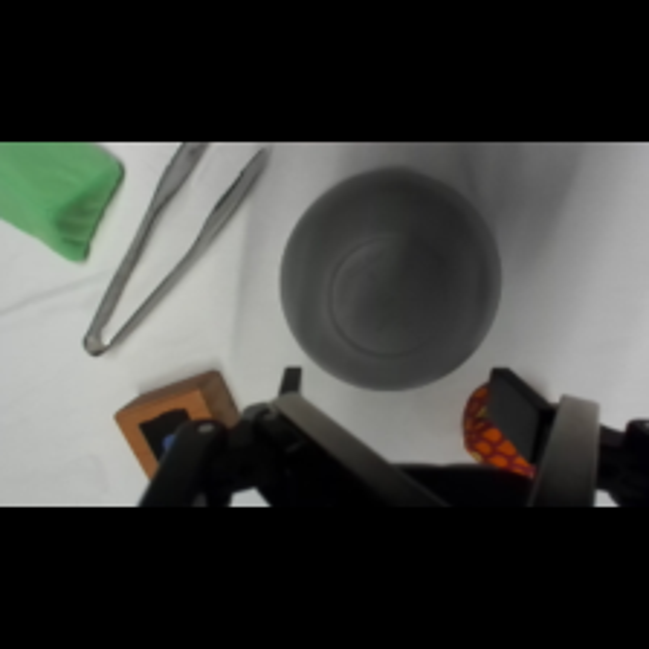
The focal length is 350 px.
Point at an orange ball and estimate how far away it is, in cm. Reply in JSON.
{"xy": [485, 436], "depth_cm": 26.5}
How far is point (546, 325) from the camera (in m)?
0.276
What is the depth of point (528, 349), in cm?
28.2
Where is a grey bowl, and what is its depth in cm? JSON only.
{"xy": [389, 276], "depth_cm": 22.7}
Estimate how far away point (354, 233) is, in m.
0.228
